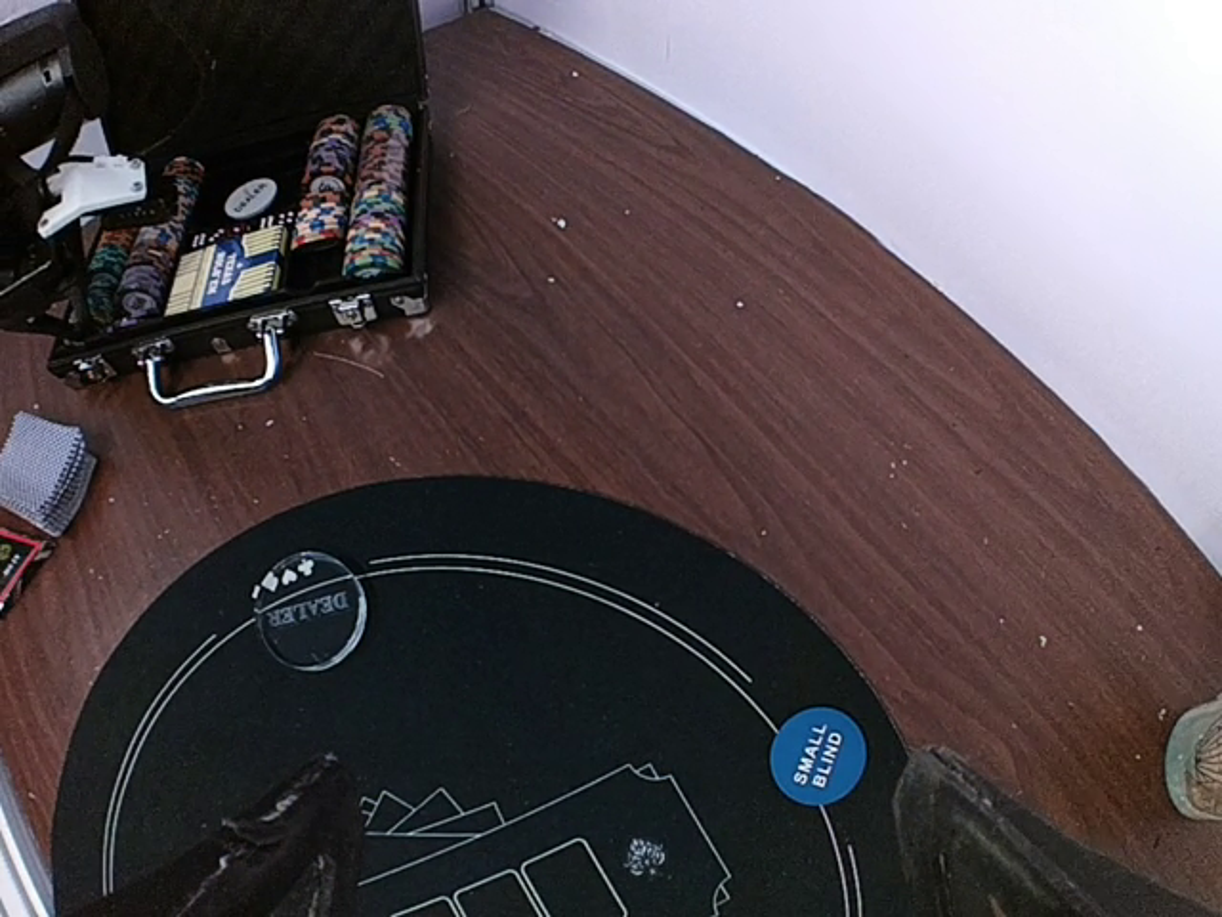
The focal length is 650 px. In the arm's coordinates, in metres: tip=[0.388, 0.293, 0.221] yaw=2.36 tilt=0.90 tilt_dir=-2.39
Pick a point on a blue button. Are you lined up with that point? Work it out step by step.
Blue button: at (821, 744)
Where the gripper would land if it went straight down: (608, 784)
Offset right in the picture ≈ 0.103 m
Offset up in the picture ≈ 0.014 m
Picture right, in the arm's axes = (cos(yaw), sin(yaw)) = (cos(2.36), sin(2.36)) = (-0.710, 0.704)
Picture up, in the arm's axes = (-sin(yaw), cos(yaw)) = (-0.704, -0.710)
Move = offset right × picture right + offset up × picture up = 0.103 × (-0.710, 0.704) + 0.014 × (-0.704, -0.710) = (-0.083, 0.063) m
Goal = tip + move = (0.388, 0.293) + (-0.083, 0.063) = (0.305, 0.356) m
Length of the move = √((-0.083)² + 0.063²) = 0.104 m
Lined up (within 0.02 m)? 0.104 ≥ 0.02, so no
